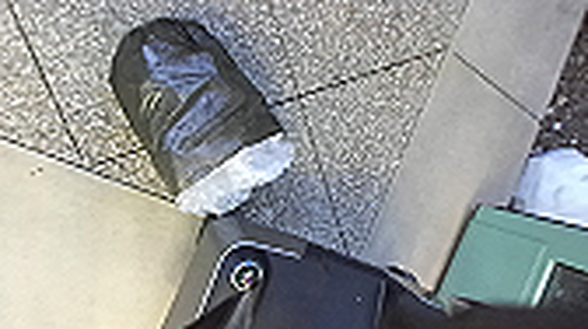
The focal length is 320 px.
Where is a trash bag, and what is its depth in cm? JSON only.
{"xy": [204, 124], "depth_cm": 60.1}
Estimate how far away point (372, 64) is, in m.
0.95
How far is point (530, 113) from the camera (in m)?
1.25
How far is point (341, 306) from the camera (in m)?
0.64
